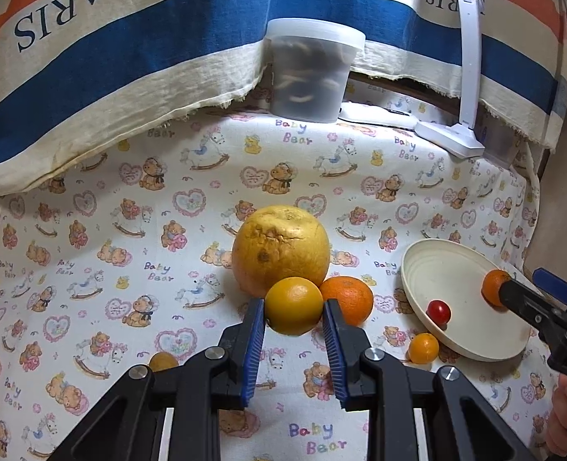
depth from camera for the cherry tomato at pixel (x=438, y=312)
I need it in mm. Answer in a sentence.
The range from the camera to the cherry tomato at pixel (x=438, y=312) is 208 mm.
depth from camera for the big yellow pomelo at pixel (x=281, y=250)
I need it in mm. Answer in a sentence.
The range from the camera to the big yellow pomelo at pixel (x=281, y=250) is 192 mm.
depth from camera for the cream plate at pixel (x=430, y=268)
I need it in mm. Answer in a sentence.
The range from the camera to the cream plate at pixel (x=430, y=268) is 287 mm.
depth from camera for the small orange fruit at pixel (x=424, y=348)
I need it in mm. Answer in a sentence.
The range from the camera to the small orange fruit at pixel (x=424, y=348) is 172 mm.
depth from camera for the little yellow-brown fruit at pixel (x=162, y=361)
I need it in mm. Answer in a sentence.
The range from the camera to the little yellow-brown fruit at pixel (x=162, y=361) is 147 mm.
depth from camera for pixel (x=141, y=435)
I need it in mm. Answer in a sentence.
The range from the camera to pixel (x=141, y=435) is 43 mm.
